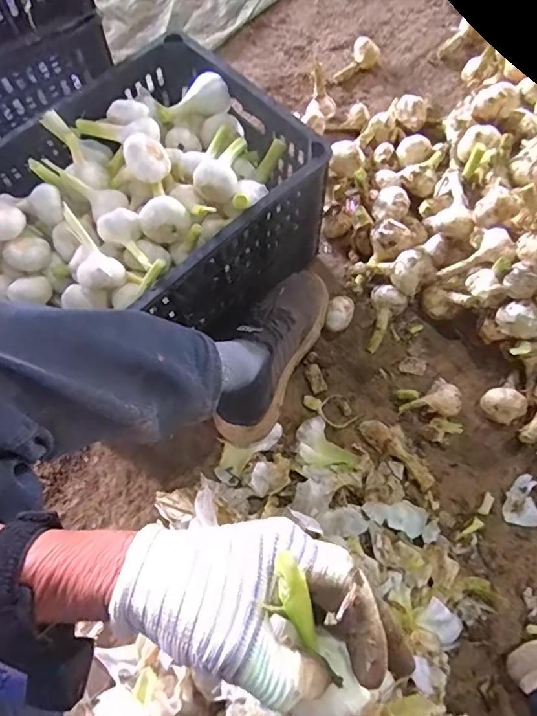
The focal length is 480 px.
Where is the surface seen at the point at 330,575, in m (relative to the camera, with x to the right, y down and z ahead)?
(0.031, 0.109, 0.237)

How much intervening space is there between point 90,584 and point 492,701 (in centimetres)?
56.8

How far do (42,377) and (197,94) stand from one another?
442 mm

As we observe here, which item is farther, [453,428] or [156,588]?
[453,428]

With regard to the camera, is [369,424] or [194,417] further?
[369,424]

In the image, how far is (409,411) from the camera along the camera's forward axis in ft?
2.20

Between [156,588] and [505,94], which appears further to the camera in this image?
[505,94]

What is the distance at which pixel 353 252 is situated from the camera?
0.75m

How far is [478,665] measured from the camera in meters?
0.58

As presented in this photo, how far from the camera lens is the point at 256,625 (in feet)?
0.73

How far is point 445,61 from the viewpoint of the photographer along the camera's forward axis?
34.88 inches

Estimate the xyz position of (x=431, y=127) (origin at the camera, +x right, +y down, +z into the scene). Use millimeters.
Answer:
(286, -404, 831)

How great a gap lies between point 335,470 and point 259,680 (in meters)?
0.41

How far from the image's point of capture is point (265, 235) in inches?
23.80

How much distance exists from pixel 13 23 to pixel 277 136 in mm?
353

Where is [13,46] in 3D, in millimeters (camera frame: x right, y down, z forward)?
(-321, -393, 600)

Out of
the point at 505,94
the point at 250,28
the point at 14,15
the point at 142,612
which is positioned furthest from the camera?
the point at 250,28

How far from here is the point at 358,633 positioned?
23.7cm

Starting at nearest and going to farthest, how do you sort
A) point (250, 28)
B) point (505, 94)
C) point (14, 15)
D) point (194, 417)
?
point (194, 417)
point (14, 15)
point (505, 94)
point (250, 28)

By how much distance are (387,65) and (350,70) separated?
7.0 cm

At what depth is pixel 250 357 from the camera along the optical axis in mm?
597

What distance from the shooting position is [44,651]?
0.858ft

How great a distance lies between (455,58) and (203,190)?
0.65 meters
